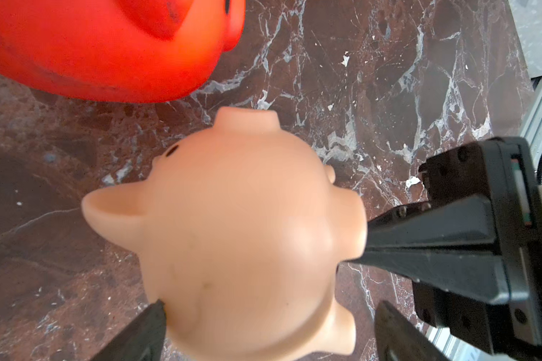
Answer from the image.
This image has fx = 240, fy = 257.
<question>For the peach-tan piggy bank at pixel (238, 224) to have a larger x coordinate than the red piggy bank at pixel (117, 31), which way must the x-axis increase across the image: left or right?</question>
<answer>Right</answer>
<question>Could a small rightward step, from the camera's view, help line the gripper up with the red piggy bank at pixel (117, 31)?</question>
<answer>No</answer>
